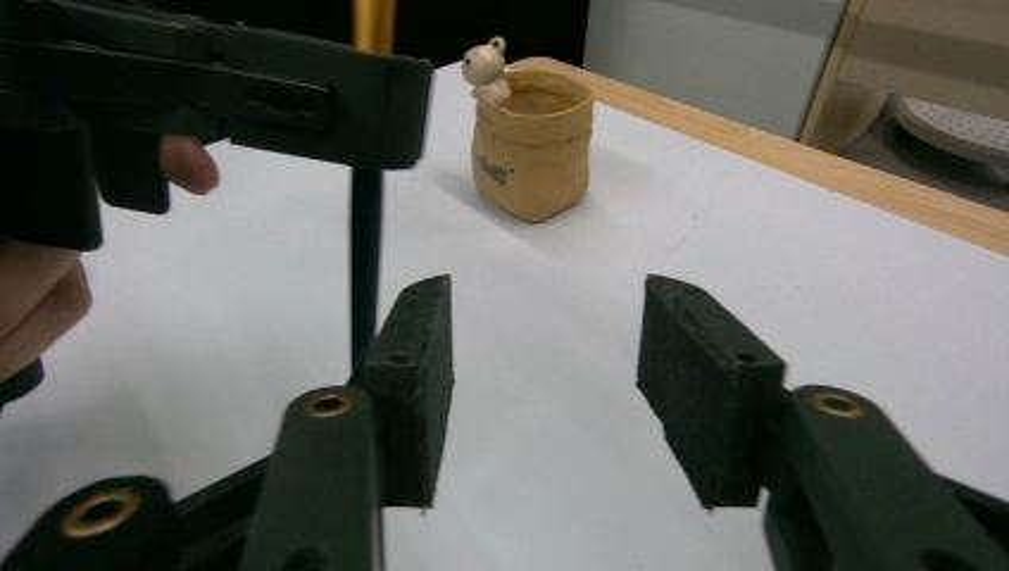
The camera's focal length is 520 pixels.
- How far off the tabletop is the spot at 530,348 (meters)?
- 0.000 metres
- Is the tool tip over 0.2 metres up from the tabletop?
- no
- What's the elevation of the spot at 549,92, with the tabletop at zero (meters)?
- 0.065 metres
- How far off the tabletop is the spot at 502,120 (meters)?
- 0.071 metres
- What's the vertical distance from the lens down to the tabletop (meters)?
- 0.205 metres
